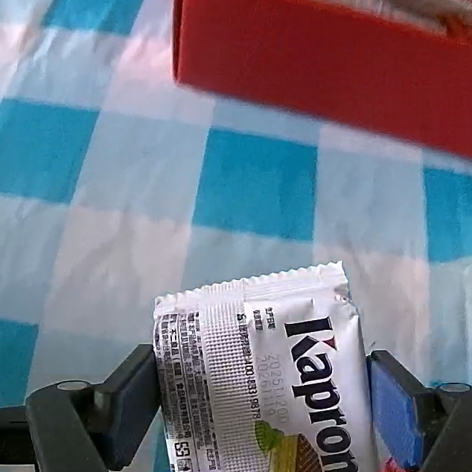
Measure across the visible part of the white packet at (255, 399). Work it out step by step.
True span ≈ 5.3 cm
Edges: (163, 411), (367, 385)
Apparent span = √((367 - 163)² + (411 - 385)²) = 206 px
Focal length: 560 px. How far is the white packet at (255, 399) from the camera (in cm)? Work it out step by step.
Distance from the camera = focal length · true span / apparent span = 560 · 5.3 / 206 = 14.4 cm
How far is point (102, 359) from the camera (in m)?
0.213
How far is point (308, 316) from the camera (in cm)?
14.1
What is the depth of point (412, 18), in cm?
26.7
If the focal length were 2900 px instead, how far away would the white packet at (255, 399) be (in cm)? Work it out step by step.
Distance from the camera = focal length · true span / apparent span = 2900 · 5.3 / 206 = 74.6 cm
